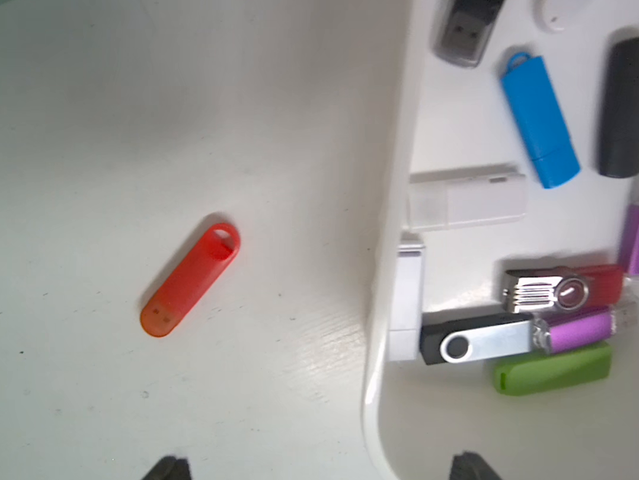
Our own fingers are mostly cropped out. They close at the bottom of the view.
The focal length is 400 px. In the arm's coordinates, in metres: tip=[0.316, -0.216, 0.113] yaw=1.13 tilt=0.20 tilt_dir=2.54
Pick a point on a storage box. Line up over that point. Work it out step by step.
Storage box: at (370, 407)
Spot straight below the gripper: (319, 295)
Offset right in the image ≈ 0.017 m
Offset up in the image ≈ -0.012 m
Image right, in the arm's axes = (cos(yaw), sin(yaw)) = (cos(1.13), sin(1.13)) = (0.427, 0.904)
Image up, in the arm's axes = (-sin(yaw), cos(yaw)) = (-0.904, 0.427)
Move = offset right × image right + offset up × image up = 0.017 × (0.427, 0.904) + (-0.012) × (-0.904, 0.427) = (0.018, 0.010) m
New position = tip + move = (0.316, -0.216) + (0.018, 0.010) = (0.334, -0.206) m
Length of the move = √(0.018² + 0.010²) = 0.021 m
Lined up already (within 0.02 m)? 0.021 ≥ 0.02, so no
